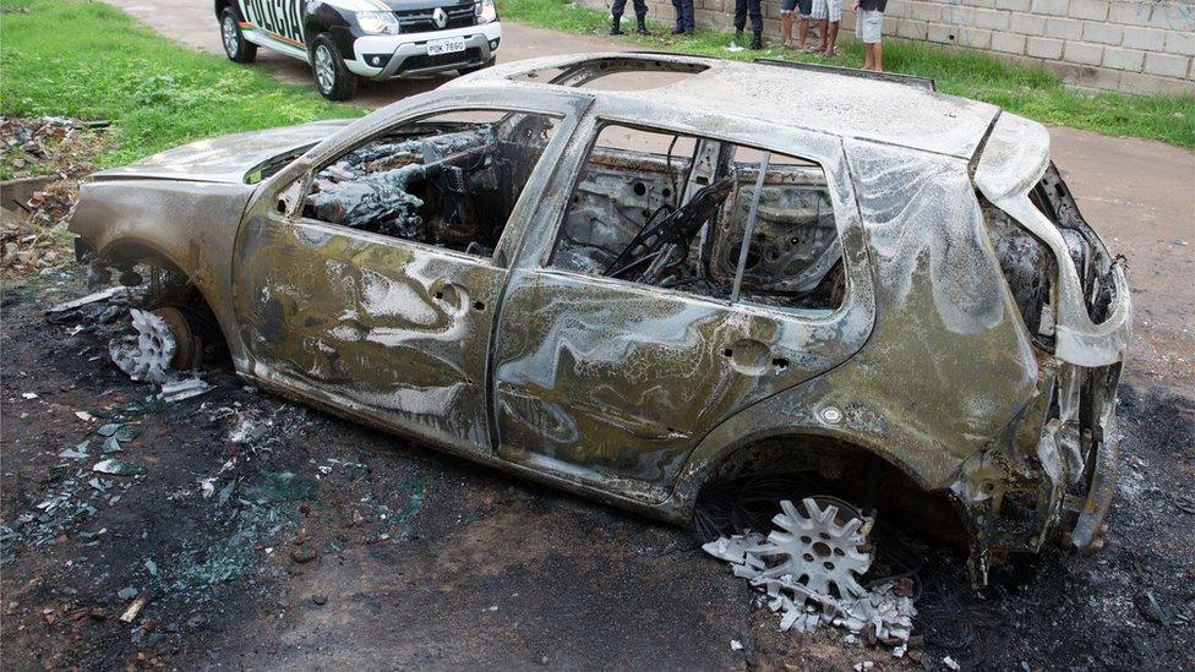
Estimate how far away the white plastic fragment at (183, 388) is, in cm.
454.7
